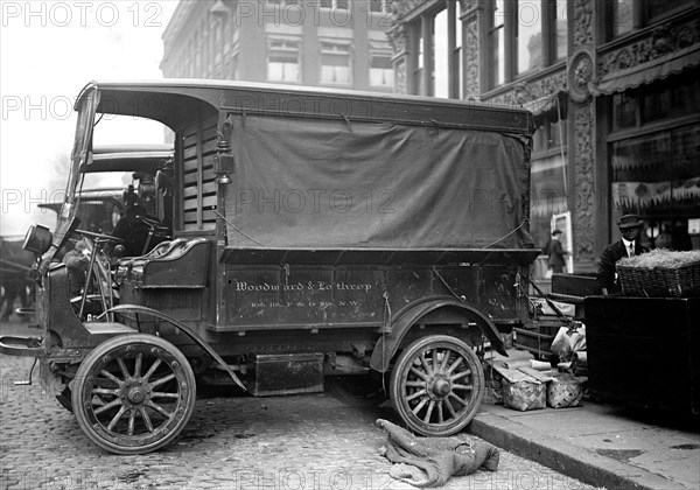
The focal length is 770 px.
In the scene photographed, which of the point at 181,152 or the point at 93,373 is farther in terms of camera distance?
the point at 181,152

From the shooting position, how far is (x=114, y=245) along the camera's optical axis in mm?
10086

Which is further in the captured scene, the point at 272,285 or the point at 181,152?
the point at 181,152

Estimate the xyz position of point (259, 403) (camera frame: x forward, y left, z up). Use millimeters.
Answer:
(8867, 1039, -1817)

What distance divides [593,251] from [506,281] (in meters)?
6.30

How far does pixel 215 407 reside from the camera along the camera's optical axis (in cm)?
855

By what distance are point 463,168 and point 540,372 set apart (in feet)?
7.55

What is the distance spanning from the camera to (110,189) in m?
13.4

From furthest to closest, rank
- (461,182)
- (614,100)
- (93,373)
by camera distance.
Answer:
(614,100) > (461,182) > (93,373)

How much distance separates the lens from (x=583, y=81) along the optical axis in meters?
13.6

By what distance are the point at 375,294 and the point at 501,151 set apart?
2.03m

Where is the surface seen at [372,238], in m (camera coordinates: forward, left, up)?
(7.12, -0.21, 0.06)

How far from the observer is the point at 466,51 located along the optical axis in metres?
18.2

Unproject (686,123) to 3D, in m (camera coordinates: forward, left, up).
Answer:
(11.52, -5.03, 1.82)

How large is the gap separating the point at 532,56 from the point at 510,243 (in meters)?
9.11

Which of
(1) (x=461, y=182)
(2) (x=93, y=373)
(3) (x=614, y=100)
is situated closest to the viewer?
(2) (x=93, y=373)

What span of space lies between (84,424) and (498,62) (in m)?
13.4

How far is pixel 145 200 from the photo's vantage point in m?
10.9

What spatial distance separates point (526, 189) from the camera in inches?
314

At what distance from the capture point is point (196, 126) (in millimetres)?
7590

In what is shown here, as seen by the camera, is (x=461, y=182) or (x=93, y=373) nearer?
(x=93, y=373)

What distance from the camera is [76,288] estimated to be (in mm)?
11086

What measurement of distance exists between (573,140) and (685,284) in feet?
25.9
